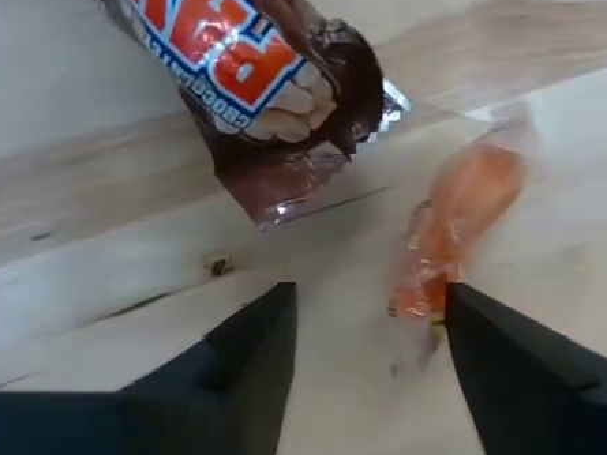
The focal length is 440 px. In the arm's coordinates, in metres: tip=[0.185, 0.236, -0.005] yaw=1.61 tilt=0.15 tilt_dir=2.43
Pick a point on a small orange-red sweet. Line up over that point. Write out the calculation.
Small orange-red sweet: at (452, 232)
Going straight down, the gripper lands at: (372, 292)
Error right in the image ~ 0.019 m
Error up in the image ~ 0.017 m
Image right, in the arm's axes = (cos(yaw), sin(yaw)) = (cos(1.61), sin(1.61)) = (-0.039, 0.999)
Image up, in the arm's axes = (-sin(yaw), cos(yaw)) = (-0.999, -0.039)
Move = error right * image right + error up * image up = 0.019 * (-0.039, 0.999) + 0.017 * (-0.999, -0.039) = (-0.018, 0.018) m
Target = tip + move = (0.185, 0.236) + (-0.018, 0.018) = (0.167, 0.254) m
Distance to move = sqrt((-0.018)**2 + 0.018**2) = 0.025 m
Already lined up (within 0.02 m)? 0.025 >= 0.02, so no
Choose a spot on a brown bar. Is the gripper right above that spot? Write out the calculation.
Brown bar: at (266, 74)
Going straight down, the gripper lands at: (372, 292)
Error right in the image ~ -0.023 m
Error up in the image ~ 0.052 m
Image right, in the arm's axes = (cos(yaw), sin(yaw)) = (cos(1.61), sin(1.61)) = (-0.039, 0.999)
Image up, in the arm's axes = (-sin(yaw), cos(yaw)) = (-0.999, -0.039)
Move = error right * image right + error up * image up = -0.023 * (-0.039, 0.999) + 0.052 * (-0.999, -0.039) = (-0.051, -0.025) m
Target = tip + move = (0.185, 0.236) + (-0.051, -0.025) = (0.134, 0.211) m
Distance to move = sqrt((-0.051)**2 + (-0.025)**2) = 0.057 m
Lined up (within 0.02 m)? 0.057 >= 0.02, so no
